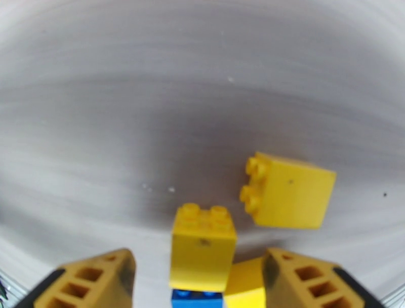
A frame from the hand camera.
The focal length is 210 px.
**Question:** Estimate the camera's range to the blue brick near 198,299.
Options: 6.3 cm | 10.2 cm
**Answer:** 10.2 cm

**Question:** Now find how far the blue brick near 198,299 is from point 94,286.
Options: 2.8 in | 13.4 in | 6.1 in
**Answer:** 2.8 in

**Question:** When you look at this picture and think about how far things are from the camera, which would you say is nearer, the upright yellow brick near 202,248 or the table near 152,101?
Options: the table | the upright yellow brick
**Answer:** the upright yellow brick

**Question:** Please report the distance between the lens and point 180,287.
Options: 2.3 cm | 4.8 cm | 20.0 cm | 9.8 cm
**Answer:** 9.8 cm

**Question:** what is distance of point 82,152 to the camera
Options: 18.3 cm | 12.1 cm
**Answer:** 12.1 cm

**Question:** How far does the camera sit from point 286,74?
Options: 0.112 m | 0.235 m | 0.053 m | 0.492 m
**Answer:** 0.112 m

